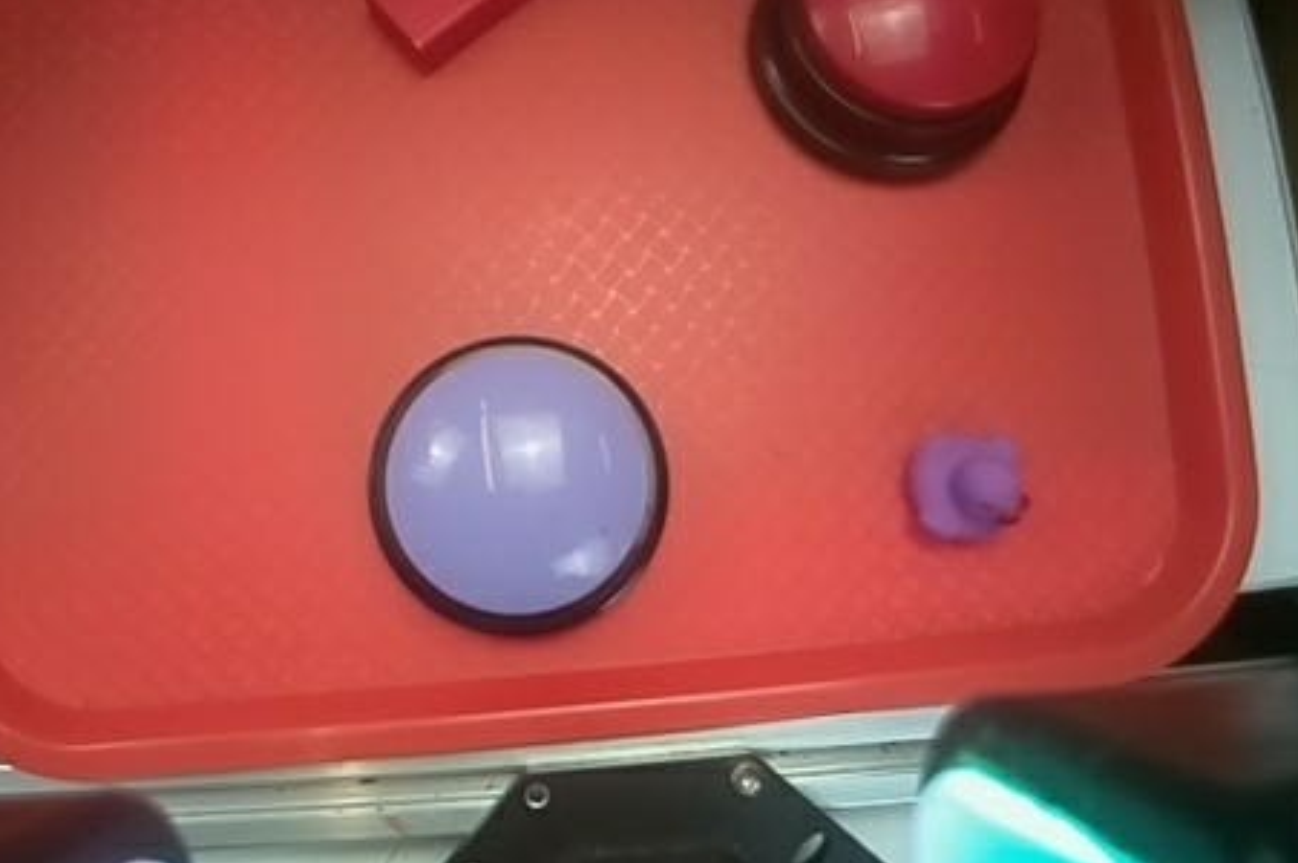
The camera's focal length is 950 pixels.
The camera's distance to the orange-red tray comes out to 30 centimeters.
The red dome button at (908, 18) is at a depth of 27 centimeters.
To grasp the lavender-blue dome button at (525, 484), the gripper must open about 8 centimeters.
